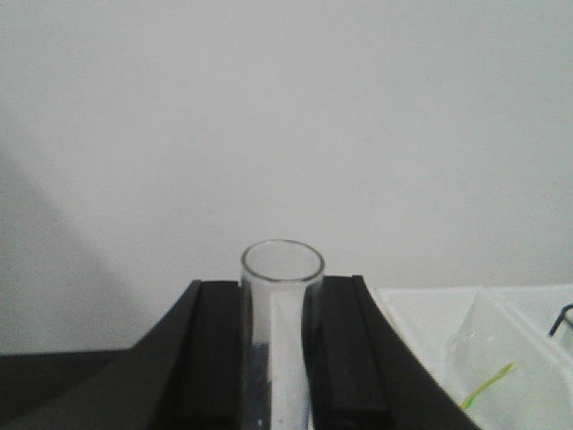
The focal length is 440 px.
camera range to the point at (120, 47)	22.2 inches.
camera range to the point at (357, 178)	25.1 inches.
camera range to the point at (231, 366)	3.2 inches.
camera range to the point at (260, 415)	3.9 inches.
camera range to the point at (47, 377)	23.7 inches.
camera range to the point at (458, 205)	26.1 inches.
